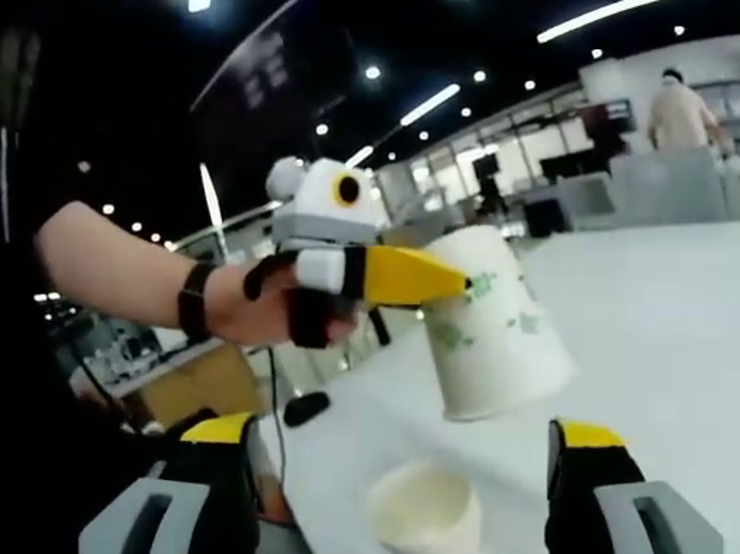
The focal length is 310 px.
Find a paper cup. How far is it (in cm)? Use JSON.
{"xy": [502, 360], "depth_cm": 13.0}
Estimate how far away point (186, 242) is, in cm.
512.7
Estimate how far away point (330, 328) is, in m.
0.244
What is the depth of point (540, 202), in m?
4.000
